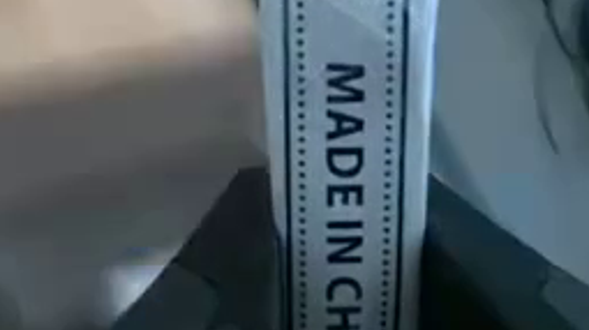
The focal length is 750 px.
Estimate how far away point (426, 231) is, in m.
0.083
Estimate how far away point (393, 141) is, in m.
0.077
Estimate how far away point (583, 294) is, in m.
0.069
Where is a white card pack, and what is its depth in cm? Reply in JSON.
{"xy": [345, 72], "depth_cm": 7.5}
